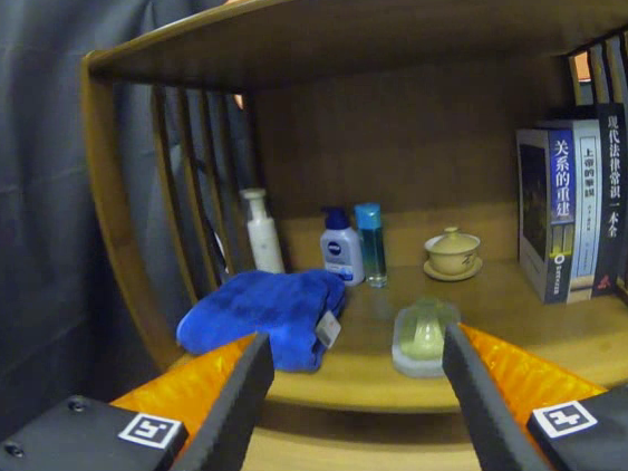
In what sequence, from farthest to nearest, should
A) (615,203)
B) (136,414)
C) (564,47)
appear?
(564,47) > (615,203) > (136,414)

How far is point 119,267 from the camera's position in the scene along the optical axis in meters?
0.34

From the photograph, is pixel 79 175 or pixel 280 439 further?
pixel 79 175

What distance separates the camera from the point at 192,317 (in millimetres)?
400

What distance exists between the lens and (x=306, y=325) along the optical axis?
0.38 meters

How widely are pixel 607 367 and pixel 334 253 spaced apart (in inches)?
16.86

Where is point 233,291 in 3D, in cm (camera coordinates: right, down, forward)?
(-10.3, 8.4, 45.7)

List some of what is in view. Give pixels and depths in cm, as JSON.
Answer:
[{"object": "worktop", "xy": [579, 337], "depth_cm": 30.9}]

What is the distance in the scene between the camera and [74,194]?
85.1cm

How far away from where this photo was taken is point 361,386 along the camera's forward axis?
1.096 feet

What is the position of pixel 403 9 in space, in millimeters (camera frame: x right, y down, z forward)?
(76, -231, 262)

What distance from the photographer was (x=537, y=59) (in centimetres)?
43.9

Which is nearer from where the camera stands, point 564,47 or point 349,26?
point 349,26

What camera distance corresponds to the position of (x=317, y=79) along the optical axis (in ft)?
1.83

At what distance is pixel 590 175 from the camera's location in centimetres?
32.5

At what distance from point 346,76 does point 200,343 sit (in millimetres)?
500

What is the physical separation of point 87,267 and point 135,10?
112.5cm

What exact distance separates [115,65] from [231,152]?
275 mm
